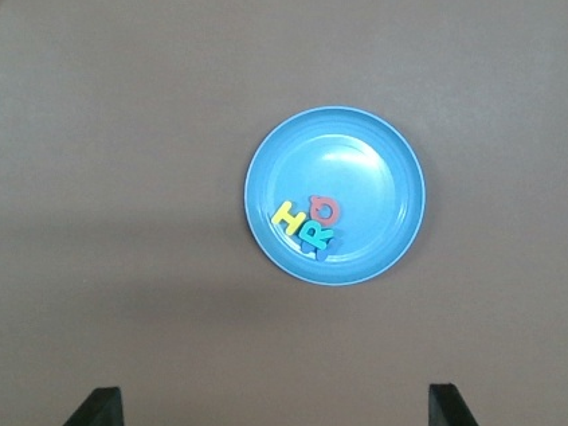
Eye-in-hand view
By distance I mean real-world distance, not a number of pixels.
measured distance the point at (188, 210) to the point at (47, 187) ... 16.9 cm
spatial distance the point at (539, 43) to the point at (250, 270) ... 41.2 cm
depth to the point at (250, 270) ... 60.9 cm
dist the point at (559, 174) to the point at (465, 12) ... 20.8 cm
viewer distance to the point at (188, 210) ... 60.8 cm
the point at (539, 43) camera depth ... 55.3 cm
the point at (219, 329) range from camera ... 62.1 cm
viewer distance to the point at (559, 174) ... 56.6 cm
